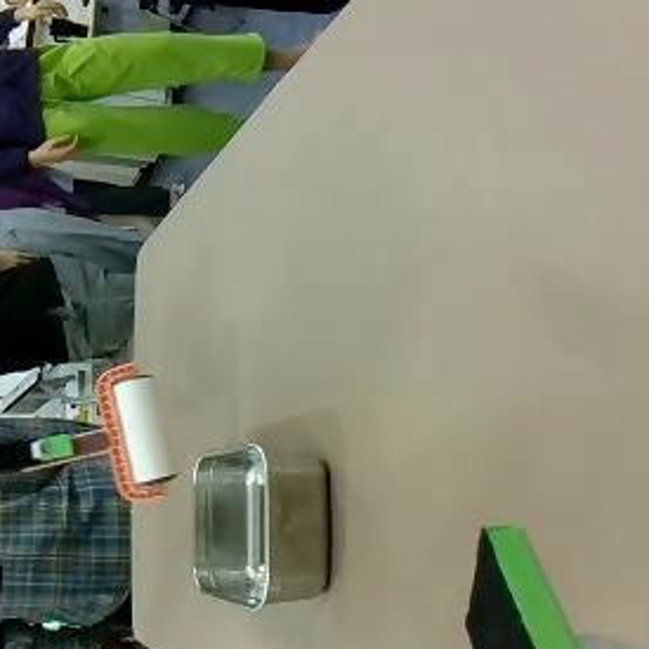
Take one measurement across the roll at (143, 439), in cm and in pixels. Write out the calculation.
Actual size ≈ 9.9 cm
Edge pixels: (129, 381), (154, 482)
Apparent size = √((154 - 129)² + (482 - 381)²) = 104 px
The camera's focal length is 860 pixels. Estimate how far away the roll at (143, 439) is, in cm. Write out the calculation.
Depth = focal length · actual size / apparent size = 860 · 9.9 / 104 = 81.9 cm
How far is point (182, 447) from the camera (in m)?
1.02
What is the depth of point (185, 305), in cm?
104.5
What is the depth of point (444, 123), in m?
0.53
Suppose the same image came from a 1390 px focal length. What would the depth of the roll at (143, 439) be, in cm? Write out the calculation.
Depth = focal length · actual size / apparent size = 1390 · 9.9 / 104 = 132.3 cm
